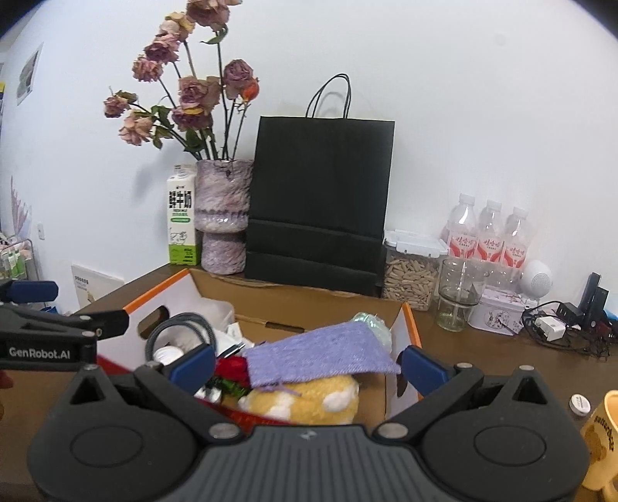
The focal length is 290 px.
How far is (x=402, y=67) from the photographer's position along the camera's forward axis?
45.2cm

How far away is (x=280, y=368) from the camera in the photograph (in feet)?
0.812

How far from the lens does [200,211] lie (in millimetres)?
548

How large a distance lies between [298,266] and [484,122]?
0.491 meters

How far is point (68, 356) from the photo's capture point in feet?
0.343

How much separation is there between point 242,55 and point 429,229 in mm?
599

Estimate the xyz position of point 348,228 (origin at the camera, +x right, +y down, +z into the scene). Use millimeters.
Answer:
(67, -88, 489)

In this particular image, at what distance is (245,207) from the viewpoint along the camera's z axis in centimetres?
56.0

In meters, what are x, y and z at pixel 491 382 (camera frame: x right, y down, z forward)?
(0.059, 0.033, 0.075)

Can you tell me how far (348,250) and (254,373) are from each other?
0.320 m

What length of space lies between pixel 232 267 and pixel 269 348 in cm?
34.9

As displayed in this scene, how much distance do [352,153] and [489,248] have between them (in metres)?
0.319

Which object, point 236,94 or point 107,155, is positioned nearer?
point 236,94

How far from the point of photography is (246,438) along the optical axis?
0.054m

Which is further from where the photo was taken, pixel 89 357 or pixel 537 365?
pixel 537 365

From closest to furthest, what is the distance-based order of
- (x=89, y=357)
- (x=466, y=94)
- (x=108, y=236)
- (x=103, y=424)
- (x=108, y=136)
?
1. (x=103, y=424)
2. (x=89, y=357)
3. (x=466, y=94)
4. (x=108, y=136)
5. (x=108, y=236)

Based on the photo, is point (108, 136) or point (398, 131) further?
point (108, 136)

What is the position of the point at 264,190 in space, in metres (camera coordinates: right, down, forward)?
(-0.085, -0.164, 0.513)

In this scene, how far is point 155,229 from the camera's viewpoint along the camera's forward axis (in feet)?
2.490

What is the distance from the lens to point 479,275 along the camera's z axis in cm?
47.7

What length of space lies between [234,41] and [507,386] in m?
0.800

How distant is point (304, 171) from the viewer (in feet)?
1.584

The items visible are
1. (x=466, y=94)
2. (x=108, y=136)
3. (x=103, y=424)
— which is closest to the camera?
(x=103, y=424)
